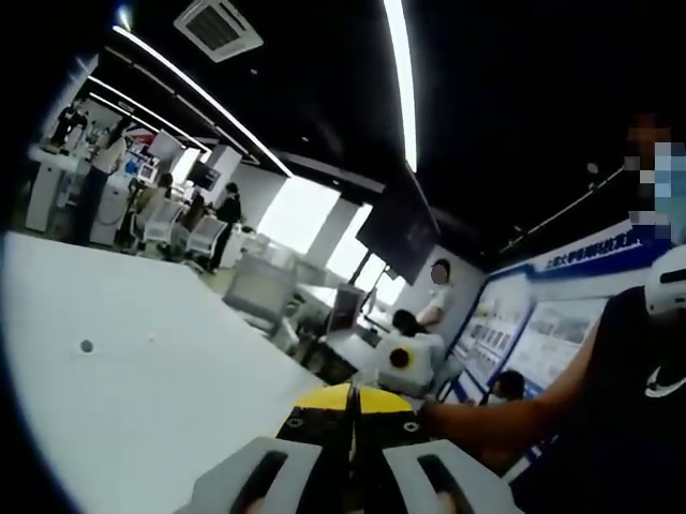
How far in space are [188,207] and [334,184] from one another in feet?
11.017

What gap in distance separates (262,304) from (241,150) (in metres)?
5.378

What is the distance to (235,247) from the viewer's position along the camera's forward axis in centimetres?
385.2

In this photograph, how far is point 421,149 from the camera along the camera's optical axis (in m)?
2.344

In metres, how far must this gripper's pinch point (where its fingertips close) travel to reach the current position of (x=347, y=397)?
0.031

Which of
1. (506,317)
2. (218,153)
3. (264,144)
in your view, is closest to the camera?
(506,317)

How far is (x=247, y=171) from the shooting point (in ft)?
17.791

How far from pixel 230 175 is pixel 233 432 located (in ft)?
22.047

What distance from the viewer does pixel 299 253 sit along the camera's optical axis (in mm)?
5049

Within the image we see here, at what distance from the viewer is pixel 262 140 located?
3620 mm

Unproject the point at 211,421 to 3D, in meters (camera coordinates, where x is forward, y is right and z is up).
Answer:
(0.337, -0.302, -0.298)

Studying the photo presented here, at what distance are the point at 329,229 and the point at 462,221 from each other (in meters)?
2.894

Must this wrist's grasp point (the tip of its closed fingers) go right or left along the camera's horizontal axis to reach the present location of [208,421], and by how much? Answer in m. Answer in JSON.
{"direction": "left", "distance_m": 0.304}

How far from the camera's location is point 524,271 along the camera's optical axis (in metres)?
2.434

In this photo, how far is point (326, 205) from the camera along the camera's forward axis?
5.103 m

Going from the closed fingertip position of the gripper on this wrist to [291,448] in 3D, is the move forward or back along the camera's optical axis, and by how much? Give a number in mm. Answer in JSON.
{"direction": "back", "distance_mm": 71}

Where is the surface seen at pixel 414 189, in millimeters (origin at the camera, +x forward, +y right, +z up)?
(830, 234, 361)

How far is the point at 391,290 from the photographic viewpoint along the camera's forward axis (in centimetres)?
435.5

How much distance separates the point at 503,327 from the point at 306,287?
7.757 ft

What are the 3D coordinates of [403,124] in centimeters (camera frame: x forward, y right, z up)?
(161.2, 42.2, 135.6)

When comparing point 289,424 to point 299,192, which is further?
point 299,192

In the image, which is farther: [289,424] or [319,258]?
[319,258]

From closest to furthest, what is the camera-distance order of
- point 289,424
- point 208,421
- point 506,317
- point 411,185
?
point 289,424, point 208,421, point 411,185, point 506,317

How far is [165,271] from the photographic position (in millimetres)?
769

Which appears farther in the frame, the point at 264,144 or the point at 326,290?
the point at 264,144

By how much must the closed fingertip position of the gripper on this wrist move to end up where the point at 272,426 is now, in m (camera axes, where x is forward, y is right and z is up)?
(0.310, -0.194, -0.301)

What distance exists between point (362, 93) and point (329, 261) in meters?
3.556
